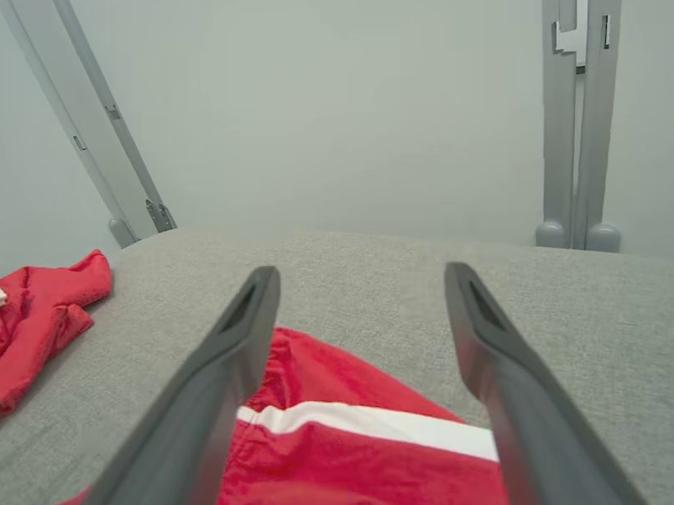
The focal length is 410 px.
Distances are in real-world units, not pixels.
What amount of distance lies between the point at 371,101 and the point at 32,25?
80.8 cm

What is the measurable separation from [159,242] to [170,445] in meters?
0.524

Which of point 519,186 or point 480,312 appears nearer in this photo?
point 480,312

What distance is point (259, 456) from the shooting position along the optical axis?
173 millimetres

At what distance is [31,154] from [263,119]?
21.94 inches

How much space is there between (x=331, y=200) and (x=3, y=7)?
2.649ft

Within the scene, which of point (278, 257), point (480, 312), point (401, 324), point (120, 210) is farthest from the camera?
point (120, 210)

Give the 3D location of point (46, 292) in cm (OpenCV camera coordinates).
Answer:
(-27.5, 3.8, 39.6)

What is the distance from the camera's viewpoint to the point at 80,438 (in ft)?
0.854

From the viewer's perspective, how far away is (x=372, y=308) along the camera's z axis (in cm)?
30.0

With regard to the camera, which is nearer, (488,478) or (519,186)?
(488,478)

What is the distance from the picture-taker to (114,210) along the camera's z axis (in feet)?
3.543

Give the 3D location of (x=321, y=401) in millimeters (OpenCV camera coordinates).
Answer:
(-7, 67, 189)

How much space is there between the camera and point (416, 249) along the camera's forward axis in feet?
1.216

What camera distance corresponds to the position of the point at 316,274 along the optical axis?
362 millimetres

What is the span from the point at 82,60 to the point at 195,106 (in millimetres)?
355

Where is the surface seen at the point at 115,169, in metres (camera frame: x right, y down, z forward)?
(-0.573, -0.215, 1.080)

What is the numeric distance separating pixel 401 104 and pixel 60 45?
2.764 feet

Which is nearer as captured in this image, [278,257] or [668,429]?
[668,429]

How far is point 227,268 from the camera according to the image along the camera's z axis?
41.2 centimetres

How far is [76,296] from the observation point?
0.389 metres

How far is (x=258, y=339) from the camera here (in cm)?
9.1

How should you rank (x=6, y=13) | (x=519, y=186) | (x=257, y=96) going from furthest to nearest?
(x=6, y=13) → (x=257, y=96) → (x=519, y=186)
